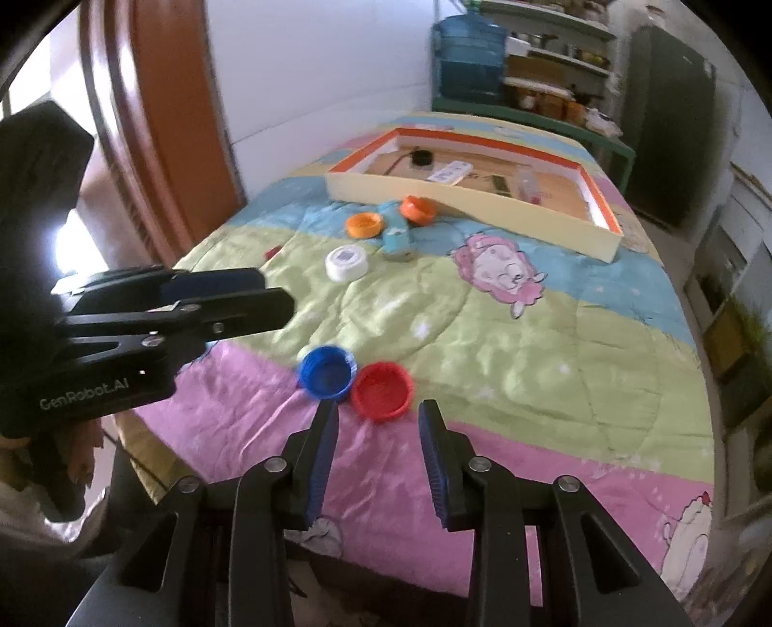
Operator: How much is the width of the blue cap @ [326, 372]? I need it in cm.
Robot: Best guess: 3.0 cm.
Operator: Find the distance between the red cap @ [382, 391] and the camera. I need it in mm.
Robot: 151 mm or so.
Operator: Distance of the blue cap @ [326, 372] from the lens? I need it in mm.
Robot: It's 160 mm away.
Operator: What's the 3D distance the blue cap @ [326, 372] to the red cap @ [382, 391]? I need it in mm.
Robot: I'd say 33 mm.
